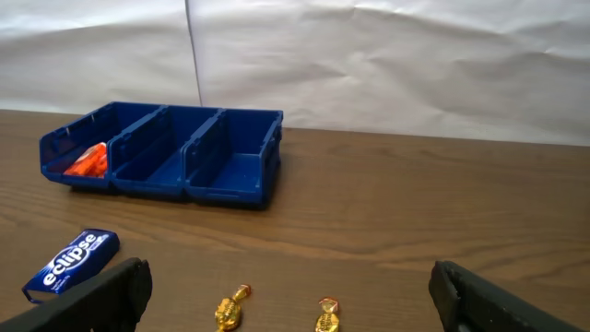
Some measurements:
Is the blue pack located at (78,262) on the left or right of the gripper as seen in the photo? left
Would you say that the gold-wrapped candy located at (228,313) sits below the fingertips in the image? yes
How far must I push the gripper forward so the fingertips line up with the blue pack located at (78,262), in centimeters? 13.1 cm
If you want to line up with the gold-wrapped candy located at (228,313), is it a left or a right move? left
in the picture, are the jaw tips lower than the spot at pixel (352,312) no
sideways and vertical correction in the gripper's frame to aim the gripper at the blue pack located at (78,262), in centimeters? left by 20.7 cm; down by 13.9 cm
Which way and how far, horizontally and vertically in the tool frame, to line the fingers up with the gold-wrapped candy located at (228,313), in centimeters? left by 5.8 cm; down by 15.5 cm
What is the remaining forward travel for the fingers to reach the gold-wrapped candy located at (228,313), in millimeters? 93 mm
